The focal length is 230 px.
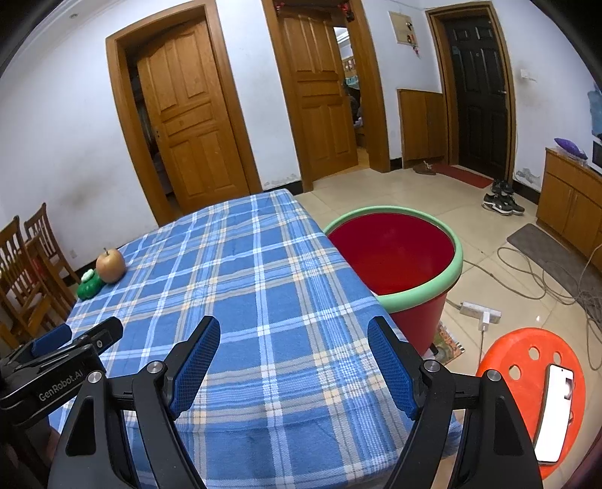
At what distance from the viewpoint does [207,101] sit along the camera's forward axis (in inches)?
62.24

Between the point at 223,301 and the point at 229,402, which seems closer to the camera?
the point at 229,402

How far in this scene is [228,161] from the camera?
192.2 centimetres

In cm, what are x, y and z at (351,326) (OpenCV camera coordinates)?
(5.2, 6.5, 20.8)

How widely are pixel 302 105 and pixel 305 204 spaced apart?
0.995 m

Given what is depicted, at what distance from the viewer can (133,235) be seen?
1746mm

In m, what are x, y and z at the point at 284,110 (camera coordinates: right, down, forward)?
(-0.092, -1.189, 1.616)

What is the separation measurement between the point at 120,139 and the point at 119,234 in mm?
869

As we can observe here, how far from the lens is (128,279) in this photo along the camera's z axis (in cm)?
36.3

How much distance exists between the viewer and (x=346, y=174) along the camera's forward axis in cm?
227.5

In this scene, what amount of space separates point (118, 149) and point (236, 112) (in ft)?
3.349

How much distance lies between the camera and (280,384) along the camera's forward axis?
17.3cm

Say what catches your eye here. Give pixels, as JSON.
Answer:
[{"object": "orange plastic stool", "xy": [527, 350]}, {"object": "white phone", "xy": [556, 410]}]

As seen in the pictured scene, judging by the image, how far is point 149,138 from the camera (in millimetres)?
1846

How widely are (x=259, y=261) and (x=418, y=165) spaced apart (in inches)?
97.29

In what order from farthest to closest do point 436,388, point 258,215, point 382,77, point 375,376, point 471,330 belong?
point 382,77 > point 471,330 > point 258,215 > point 375,376 > point 436,388

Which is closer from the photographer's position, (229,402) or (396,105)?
(229,402)

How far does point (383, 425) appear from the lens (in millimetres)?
126
